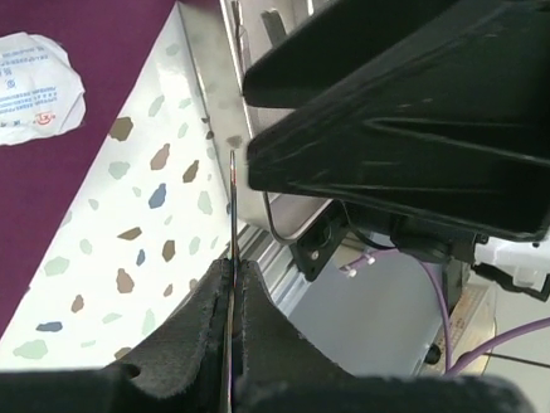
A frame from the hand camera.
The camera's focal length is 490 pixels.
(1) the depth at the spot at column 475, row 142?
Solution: 12.0 cm
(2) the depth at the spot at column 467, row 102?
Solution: 11.8 cm
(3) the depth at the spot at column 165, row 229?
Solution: 34.0 cm
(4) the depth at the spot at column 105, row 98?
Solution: 27.3 cm
